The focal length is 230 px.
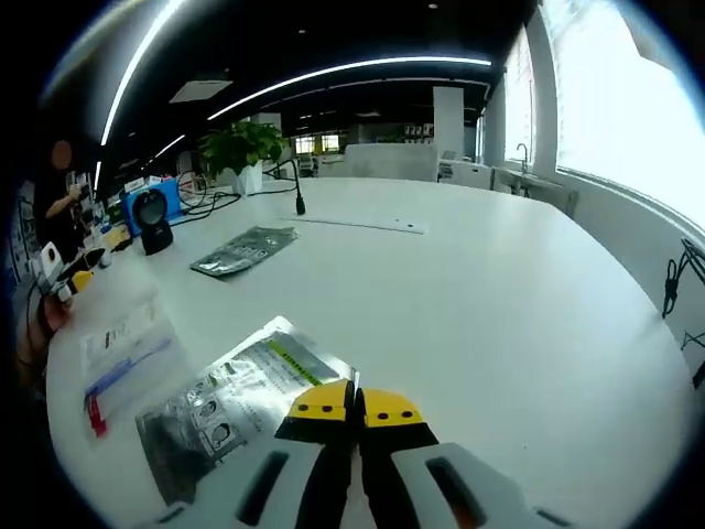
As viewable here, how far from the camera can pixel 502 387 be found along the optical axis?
12.3cm

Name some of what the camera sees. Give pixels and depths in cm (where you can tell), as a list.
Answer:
- white table (474,287): 22.6 cm
- clear printed packet (249,399)
- dark packet (245,251): 29.9 cm

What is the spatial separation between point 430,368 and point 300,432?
105mm

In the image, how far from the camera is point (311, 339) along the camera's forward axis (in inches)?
6.42

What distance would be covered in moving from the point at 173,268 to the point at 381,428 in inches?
14.98

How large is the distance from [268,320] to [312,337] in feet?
0.155

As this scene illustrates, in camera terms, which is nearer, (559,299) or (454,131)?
(559,299)

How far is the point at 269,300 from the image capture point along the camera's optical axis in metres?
0.212

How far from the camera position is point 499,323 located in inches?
6.93

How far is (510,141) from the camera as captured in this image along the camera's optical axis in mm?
2534

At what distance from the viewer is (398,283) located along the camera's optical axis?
234mm

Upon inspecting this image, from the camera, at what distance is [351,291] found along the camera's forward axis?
0.733 feet

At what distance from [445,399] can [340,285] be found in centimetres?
14.8

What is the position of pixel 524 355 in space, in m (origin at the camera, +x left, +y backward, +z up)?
(-0.124, -0.143, -0.065)

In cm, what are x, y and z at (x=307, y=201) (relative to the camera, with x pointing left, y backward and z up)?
(15.0, -57.3, 18.2)

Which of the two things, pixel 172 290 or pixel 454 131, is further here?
pixel 454 131

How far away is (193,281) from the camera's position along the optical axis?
24.2cm

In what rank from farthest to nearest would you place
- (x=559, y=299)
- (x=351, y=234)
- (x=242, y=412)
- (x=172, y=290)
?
(x=351, y=234), (x=172, y=290), (x=559, y=299), (x=242, y=412)
